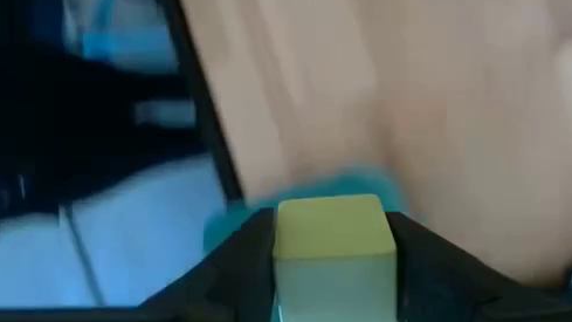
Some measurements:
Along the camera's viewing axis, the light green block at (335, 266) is 8.5 cm out.
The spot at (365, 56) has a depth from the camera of 36.0 cm.
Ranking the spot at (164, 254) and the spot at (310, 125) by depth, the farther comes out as the spot at (164, 254).
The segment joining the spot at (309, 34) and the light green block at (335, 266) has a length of 33.3 cm.
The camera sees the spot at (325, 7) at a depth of 36.9 cm.
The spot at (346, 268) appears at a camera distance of 8.5 cm.
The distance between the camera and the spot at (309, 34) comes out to 38.2 cm.
